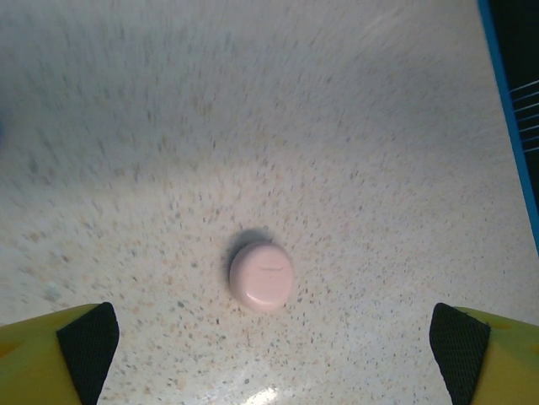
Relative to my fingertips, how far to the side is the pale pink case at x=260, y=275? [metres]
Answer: 0.009 m left
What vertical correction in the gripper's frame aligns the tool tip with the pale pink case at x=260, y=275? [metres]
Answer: 0.075 m down
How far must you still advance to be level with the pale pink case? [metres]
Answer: Approximately 0.111 m
